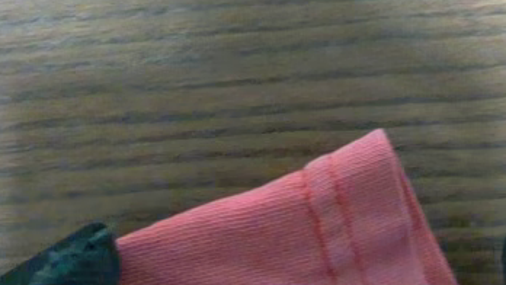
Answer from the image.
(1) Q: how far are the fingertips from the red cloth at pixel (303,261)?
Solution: 4 millimetres
